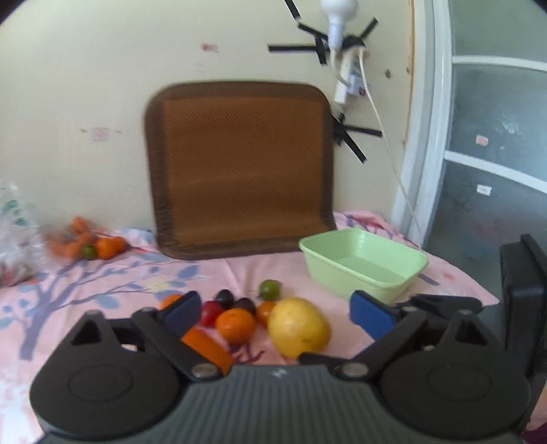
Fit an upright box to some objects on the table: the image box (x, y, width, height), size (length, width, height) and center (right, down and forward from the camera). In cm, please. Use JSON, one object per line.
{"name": "yellow round fruit", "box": [268, 297, 63, 62], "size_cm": [5.8, 3.0, 5.7], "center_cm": [2.2, 10.7, 21.8]}

